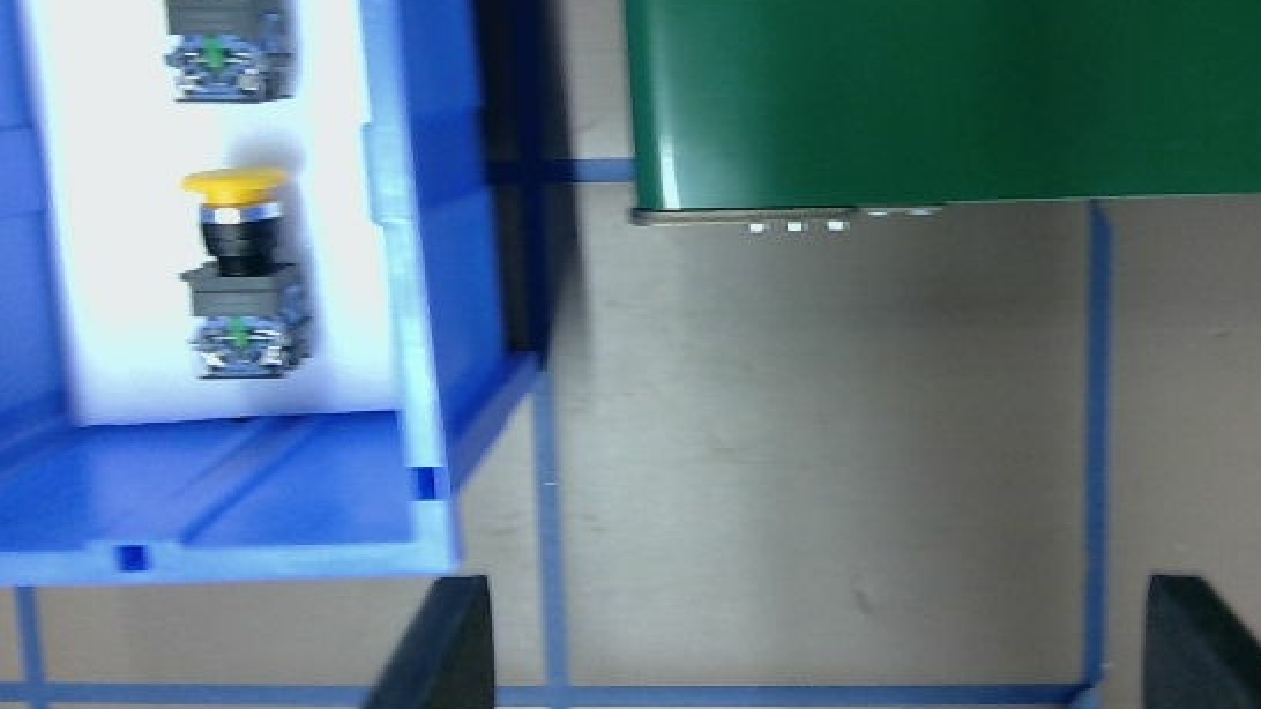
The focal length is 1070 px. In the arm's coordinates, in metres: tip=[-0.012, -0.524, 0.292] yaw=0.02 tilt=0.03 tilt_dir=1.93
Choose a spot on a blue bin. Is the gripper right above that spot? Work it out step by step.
Blue bin: at (273, 495)
Where the gripper would land: (787, 289)
Error right in the image: about -0.178 m
Error up in the image: about -0.051 m
Image right, in the arm's axes = (cos(yaw), sin(yaw)) = (cos(0.02), sin(0.02)) = (1.000, 0.020)
Image up, in the arm's axes = (-sin(yaw), cos(yaw)) = (-0.020, 1.000)
Move = error right * image right + error up * image up = -0.178 * (1.000, 0.020) + (-0.051) * (-0.020, 1.000) = (-0.177, -0.055) m
Goal = tip + move = (-0.012, -0.524) + (-0.177, -0.055) = (-0.189, -0.579) m
Length of the move = sqrt((-0.177)^2 + (-0.055)^2) = 0.185 m
Lined up (within 0.02 m)? 0.185 >= 0.02, so no
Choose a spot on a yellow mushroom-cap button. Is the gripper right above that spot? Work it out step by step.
Yellow mushroom-cap button: at (243, 185)
Where the gripper would land: (787, 289)
Error right in the image: about -0.203 m
Error up in the image: about 0.052 m
Image right, in the arm's axes = (cos(yaw), sin(yaw)) = (cos(0.02), sin(0.02)) = (1.000, 0.020)
Image up, in the arm's axes = (-sin(yaw), cos(yaw)) = (-0.020, 1.000)
Move = error right * image right + error up * image up = -0.203 * (1.000, 0.020) + 0.052 * (-0.020, 1.000) = (-0.204, 0.048) m
Goal = tip + move = (-0.012, -0.524) + (-0.204, 0.048) = (-0.216, -0.476) m
Length of the move = sqrt((-0.204)^2 + 0.048^2) = 0.210 m
Lined up (within 0.02 m)? 0.210 >= 0.02, so no
